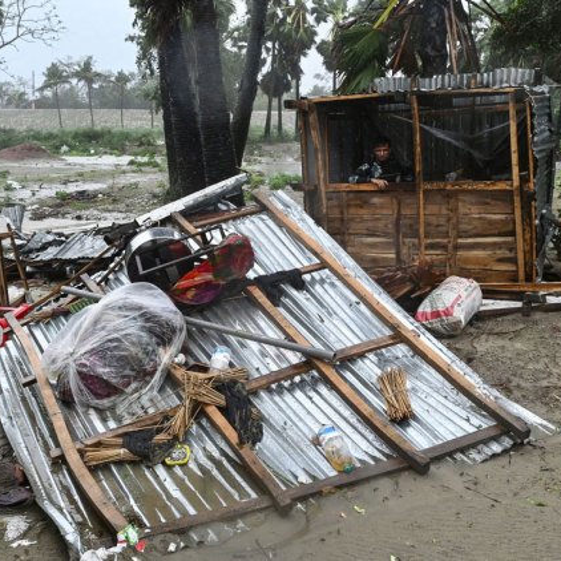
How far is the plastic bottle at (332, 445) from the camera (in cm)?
393.9
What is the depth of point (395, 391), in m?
4.453
